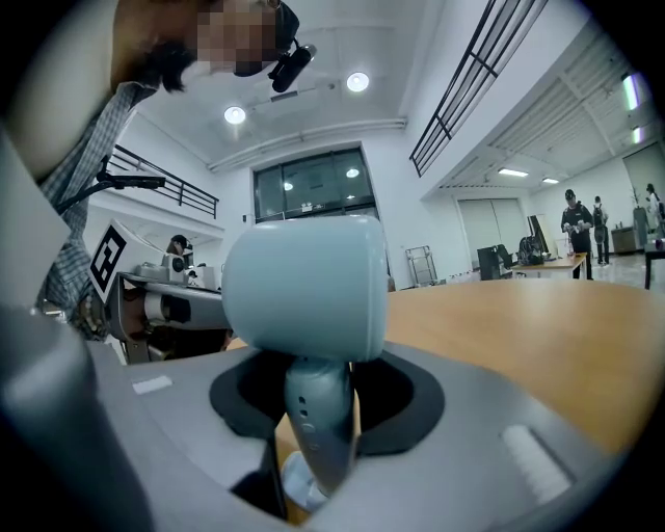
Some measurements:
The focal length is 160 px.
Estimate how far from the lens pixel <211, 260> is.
Roughly 3.32m

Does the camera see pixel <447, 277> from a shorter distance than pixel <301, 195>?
Yes

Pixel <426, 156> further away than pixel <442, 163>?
Yes

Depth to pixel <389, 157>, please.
Roughly 3.07m

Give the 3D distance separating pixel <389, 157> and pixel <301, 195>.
Roughly 2.21m

